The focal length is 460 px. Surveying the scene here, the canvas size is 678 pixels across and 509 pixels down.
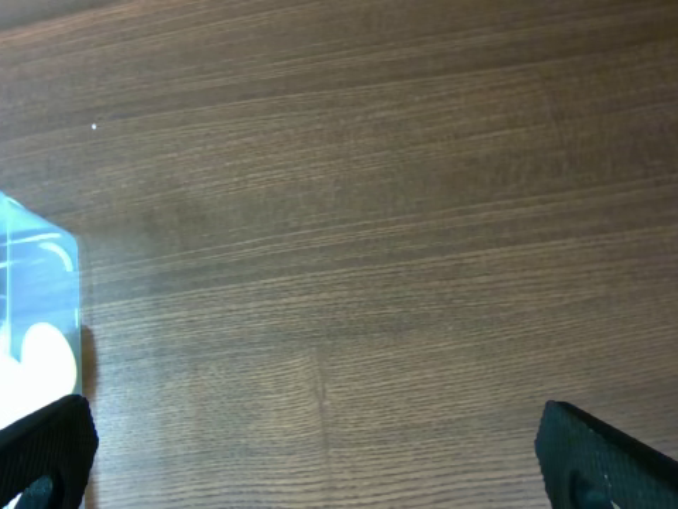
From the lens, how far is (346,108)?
0.298 m

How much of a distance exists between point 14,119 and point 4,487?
335mm

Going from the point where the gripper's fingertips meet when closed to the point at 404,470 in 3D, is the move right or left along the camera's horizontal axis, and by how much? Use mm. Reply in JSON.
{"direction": "right", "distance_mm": 40}

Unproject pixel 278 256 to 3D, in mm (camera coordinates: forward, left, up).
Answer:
(277, 37, -1)

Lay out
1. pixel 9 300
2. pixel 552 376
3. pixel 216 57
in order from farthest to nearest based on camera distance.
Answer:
pixel 216 57 → pixel 9 300 → pixel 552 376

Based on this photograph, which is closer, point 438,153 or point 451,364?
point 451,364

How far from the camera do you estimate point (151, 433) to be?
0.257 m

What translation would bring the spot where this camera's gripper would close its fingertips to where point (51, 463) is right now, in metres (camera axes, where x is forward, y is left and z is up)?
(-0.017, 0.045, -0.002)

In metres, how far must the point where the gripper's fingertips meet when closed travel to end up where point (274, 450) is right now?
0.175

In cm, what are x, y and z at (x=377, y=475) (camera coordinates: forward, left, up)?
(24.4, -2.0, -11.7)

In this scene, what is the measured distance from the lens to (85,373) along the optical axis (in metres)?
0.267

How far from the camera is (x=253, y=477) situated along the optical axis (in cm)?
24.8

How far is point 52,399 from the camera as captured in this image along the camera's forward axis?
258 mm

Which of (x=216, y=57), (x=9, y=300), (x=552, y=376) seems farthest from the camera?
(x=216, y=57)

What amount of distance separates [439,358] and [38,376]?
0.768ft

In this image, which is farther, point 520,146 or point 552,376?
point 520,146

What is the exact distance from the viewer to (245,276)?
275 millimetres

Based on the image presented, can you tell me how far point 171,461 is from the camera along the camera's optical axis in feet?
0.827

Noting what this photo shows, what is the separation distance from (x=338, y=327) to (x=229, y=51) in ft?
0.672

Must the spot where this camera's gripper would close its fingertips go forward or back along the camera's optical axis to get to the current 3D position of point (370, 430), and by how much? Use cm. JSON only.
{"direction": "forward", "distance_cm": 15.5}

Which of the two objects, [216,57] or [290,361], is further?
[216,57]

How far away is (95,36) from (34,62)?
1.95 inches

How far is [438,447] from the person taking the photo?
245mm

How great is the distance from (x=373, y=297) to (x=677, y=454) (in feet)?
0.560

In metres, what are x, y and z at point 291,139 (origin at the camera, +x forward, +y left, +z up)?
(0.295, 0.031, 0.074)

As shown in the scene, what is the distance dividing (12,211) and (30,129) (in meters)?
0.069

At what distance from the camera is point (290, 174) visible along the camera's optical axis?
28.9cm
